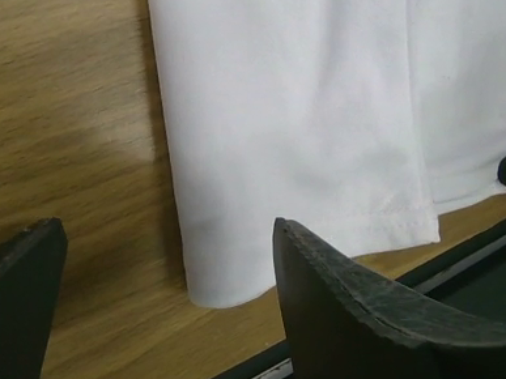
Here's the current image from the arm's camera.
**Is the white cloth at pixel (360, 8) less than 6.6 centimetres from the gripper's fingertips? Yes or no?**
no

